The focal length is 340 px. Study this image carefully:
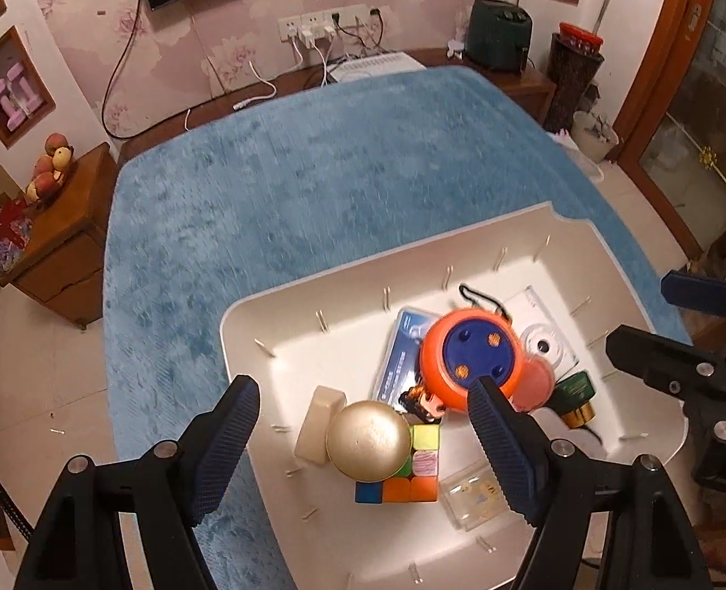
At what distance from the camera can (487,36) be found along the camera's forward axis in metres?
0.928

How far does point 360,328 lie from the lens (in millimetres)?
297

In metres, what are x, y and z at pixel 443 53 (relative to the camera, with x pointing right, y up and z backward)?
(0.335, 1.007, -1.102)

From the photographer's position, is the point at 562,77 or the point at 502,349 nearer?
the point at 502,349

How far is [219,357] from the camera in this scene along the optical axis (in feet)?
0.951

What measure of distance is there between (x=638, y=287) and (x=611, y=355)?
303 mm

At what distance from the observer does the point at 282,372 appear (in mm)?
281

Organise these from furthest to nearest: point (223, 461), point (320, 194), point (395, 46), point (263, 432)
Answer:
point (395, 46) → point (320, 194) → point (263, 432) → point (223, 461)

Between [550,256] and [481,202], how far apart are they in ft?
0.335

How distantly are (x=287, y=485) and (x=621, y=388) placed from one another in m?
0.302

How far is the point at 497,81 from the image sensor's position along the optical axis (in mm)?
1004

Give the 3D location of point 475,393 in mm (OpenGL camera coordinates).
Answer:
(39, -34, -108)

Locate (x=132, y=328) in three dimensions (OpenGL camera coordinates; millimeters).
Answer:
(-254, -37, -305)

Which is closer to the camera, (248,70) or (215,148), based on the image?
(215,148)

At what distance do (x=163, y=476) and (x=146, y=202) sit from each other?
0.443 metres

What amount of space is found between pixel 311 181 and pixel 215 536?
1.272 feet

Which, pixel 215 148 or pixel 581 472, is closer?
pixel 581 472

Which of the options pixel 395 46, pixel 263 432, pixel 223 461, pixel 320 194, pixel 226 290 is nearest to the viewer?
pixel 223 461

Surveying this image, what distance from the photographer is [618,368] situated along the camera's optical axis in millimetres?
101

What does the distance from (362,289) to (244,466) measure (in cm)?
18.2

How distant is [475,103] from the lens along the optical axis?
1.456 ft

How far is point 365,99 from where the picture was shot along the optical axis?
1.481ft

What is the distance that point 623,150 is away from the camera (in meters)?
1.220
